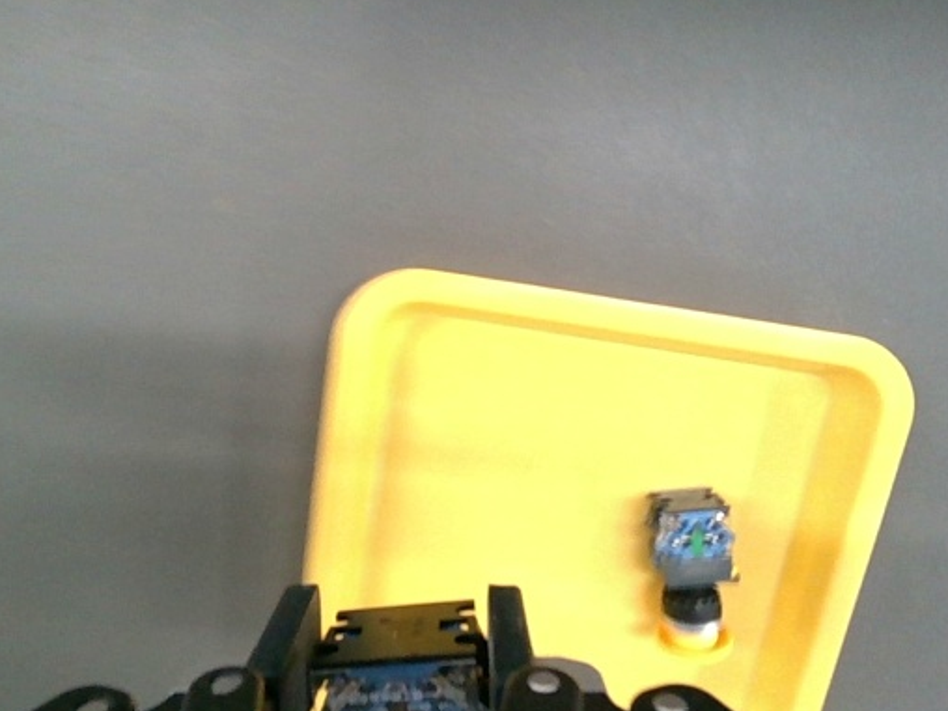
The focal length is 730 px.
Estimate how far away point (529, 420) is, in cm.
36.2
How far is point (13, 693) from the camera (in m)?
0.408
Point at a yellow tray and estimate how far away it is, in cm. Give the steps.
Pixel: (506, 420)
Endpoints: (326, 397), (866, 559)
Size in the image = √((866 − 326)² + (559 − 397)²) = 564 px
True size ≈ 27.0 cm
Distance = focal length × true size ÷ size in the image = 730 × 27.0 ÷ 564 = 34.9 cm
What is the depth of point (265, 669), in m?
0.125
